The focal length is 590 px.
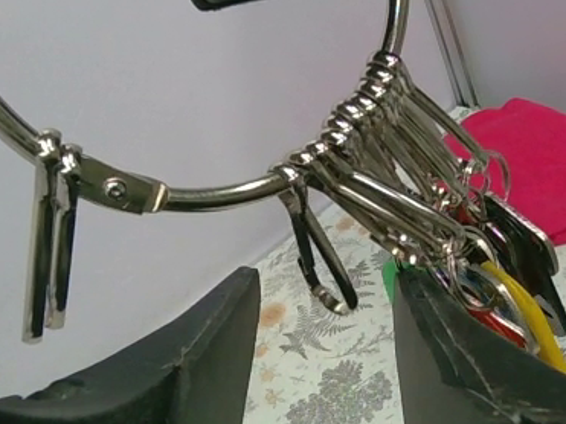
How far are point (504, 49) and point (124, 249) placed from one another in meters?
0.61

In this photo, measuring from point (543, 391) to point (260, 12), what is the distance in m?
0.78

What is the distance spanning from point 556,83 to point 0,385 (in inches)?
33.20

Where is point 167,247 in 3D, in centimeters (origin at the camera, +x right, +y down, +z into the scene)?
(-15.5, 4.9, 82.3)

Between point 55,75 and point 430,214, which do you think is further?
point 55,75

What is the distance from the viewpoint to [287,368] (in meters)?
0.67

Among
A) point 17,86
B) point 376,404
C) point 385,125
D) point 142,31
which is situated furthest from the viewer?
point 142,31

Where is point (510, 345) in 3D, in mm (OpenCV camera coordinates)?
(36, 21, 92)

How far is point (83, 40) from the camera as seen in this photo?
700 mm

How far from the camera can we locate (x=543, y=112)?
2.590 feet

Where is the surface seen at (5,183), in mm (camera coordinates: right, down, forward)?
(-315, -32, 705)

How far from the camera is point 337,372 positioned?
62.5 cm

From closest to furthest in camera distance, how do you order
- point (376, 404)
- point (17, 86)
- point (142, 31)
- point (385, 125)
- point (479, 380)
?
point (479, 380) → point (385, 125) → point (376, 404) → point (17, 86) → point (142, 31)

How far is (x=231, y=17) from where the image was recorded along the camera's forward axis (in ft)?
2.54

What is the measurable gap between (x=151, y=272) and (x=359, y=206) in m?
0.72

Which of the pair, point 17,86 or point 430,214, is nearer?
point 430,214

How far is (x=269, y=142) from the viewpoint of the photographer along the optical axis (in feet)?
2.79

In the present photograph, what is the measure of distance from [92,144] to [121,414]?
2.347 feet

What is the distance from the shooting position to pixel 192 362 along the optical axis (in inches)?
3.47

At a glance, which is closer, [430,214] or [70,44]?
[430,214]

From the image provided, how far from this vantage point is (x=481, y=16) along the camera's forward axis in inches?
33.84

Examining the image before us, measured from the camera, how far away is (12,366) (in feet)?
2.52

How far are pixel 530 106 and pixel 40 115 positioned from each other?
0.64 m
